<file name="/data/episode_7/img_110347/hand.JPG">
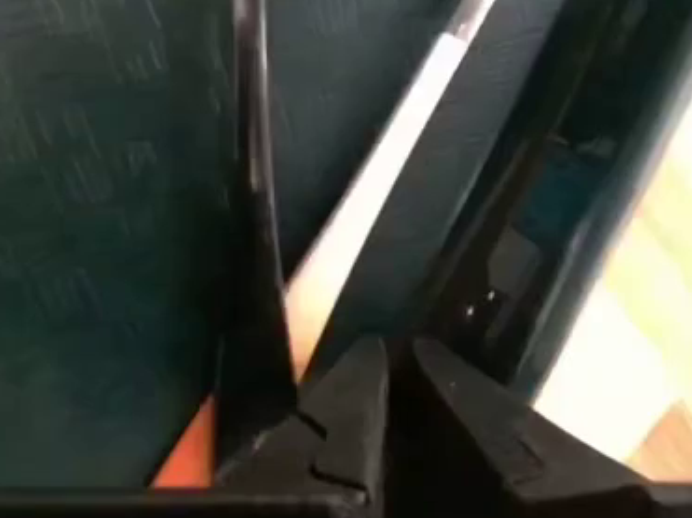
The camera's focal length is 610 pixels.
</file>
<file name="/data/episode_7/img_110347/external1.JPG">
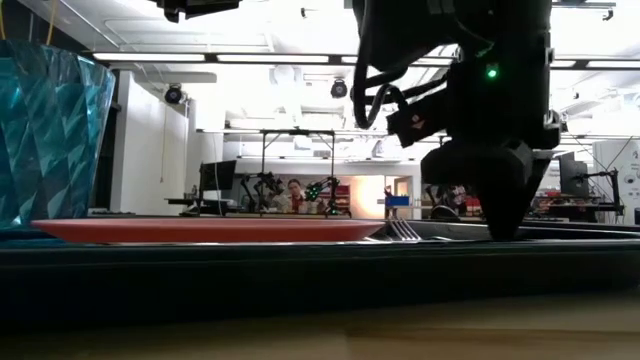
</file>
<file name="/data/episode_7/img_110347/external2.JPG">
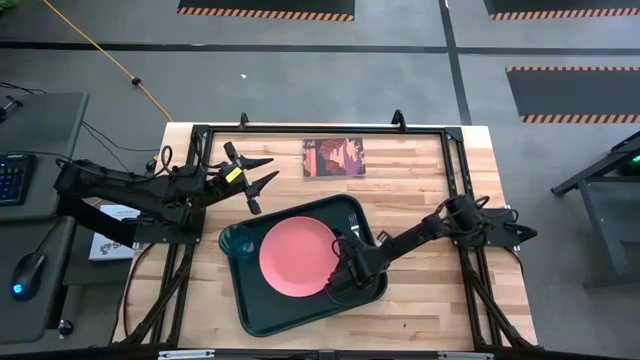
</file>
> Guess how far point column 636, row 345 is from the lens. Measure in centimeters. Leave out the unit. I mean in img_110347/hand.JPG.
14.8
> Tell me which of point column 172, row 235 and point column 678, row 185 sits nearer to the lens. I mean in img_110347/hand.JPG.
point column 172, row 235
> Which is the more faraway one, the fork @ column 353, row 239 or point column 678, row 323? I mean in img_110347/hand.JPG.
point column 678, row 323
